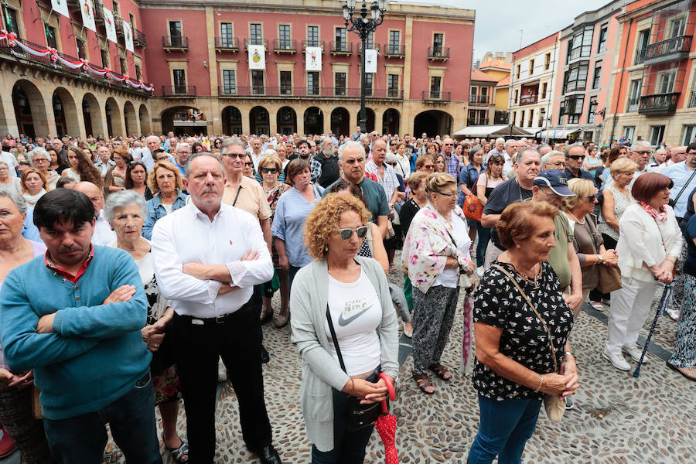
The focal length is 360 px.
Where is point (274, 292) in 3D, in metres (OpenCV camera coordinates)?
(-0.97, 0.80, 4.68)

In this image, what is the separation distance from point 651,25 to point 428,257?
29.2m

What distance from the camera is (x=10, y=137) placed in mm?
12836

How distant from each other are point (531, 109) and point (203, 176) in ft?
147

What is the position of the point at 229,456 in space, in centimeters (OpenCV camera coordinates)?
(-82, 156, 246)

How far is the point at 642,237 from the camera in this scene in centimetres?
323

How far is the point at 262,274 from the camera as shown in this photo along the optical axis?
2076mm

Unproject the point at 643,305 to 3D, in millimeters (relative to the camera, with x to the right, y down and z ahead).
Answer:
(2883, 712, 3461)

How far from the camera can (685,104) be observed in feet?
65.0

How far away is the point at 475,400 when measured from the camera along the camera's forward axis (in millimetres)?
2992

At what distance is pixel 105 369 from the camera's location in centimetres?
169

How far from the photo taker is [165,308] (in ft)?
7.50

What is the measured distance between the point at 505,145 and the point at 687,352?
726 cm

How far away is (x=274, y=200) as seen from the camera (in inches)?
176

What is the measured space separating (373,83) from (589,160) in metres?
26.7

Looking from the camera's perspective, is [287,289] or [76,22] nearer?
[287,289]

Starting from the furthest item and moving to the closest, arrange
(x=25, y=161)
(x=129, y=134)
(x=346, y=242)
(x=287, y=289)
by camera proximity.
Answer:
(x=129, y=134), (x=25, y=161), (x=287, y=289), (x=346, y=242)

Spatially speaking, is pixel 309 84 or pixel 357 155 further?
pixel 309 84

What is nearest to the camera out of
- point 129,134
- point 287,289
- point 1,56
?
point 287,289

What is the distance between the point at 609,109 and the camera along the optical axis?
25781 millimetres

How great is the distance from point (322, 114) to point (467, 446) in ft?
113

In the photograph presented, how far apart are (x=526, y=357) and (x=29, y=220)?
393 cm

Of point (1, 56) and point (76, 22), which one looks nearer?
point (1, 56)
